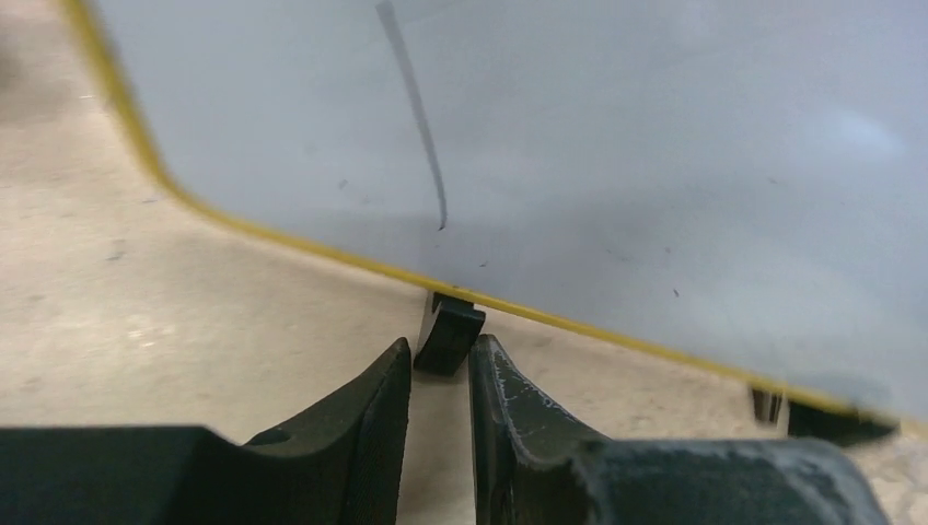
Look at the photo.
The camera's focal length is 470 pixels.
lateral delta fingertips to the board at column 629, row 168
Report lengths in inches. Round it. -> right 3
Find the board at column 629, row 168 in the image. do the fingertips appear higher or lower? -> lower
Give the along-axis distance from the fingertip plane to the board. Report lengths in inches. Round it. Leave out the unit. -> 3
